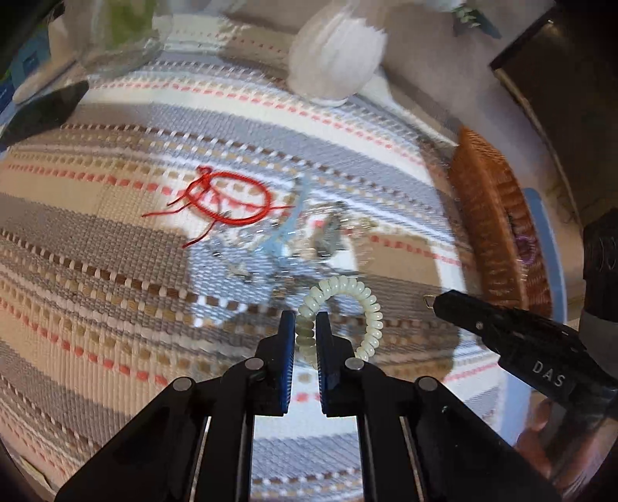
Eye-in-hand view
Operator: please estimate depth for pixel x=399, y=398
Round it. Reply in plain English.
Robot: In this image, the depth of pixel x=399, y=398 is roughly 6 centimetres.
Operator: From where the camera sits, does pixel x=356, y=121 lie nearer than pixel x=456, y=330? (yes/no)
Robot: no
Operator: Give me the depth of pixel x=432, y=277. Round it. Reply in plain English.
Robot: The estimated depth of pixel x=432, y=277 from the camera is 20 centimetres.
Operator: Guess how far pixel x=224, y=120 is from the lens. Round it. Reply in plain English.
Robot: Pixel x=224, y=120 sits 18 centimetres from the camera.
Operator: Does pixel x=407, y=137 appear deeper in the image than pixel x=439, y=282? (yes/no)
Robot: yes
